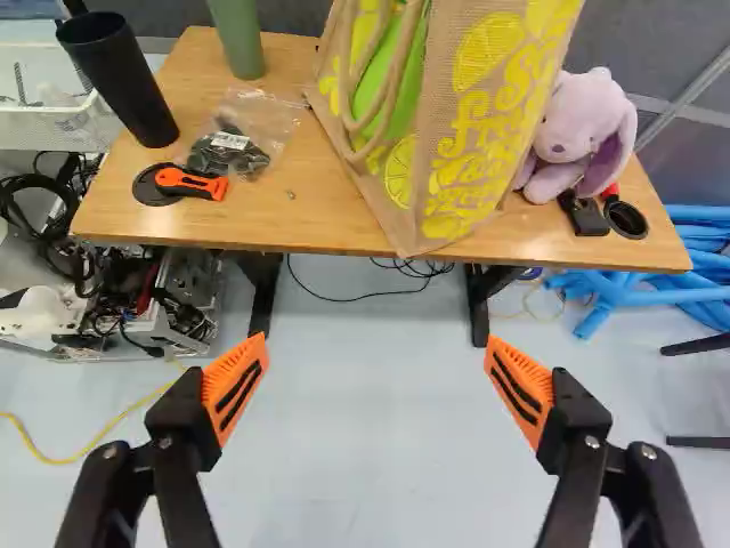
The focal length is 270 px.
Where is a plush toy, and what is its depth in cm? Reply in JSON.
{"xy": [580, 130], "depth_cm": 39.0}
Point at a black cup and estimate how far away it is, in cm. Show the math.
Location: (120, 79)
Opposite edges: (95, 88), (142, 55)
Size in the image = √((142 - 95)² + (88 - 55)²) = 57 px
Real size ≈ 8.1 cm
Distance = focal length × real size / size in the image = 270 × 8.1 / 57 = 38.4 cm
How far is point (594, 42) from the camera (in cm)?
77.3
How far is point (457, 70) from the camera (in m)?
0.227
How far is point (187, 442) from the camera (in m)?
0.107
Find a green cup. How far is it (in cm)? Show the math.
Location: (235, 38)
Opposite edges: (221, 41), (259, 34)
Size in the image = √((259 - 221)² + (41 - 34)²) = 39 px
Real size ≈ 7.0 cm
Distance = focal length × real size / size in the image = 270 × 7.0 / 39 = 48.5 cm
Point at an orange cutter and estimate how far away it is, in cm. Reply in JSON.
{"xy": [192, 182], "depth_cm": 42.6}
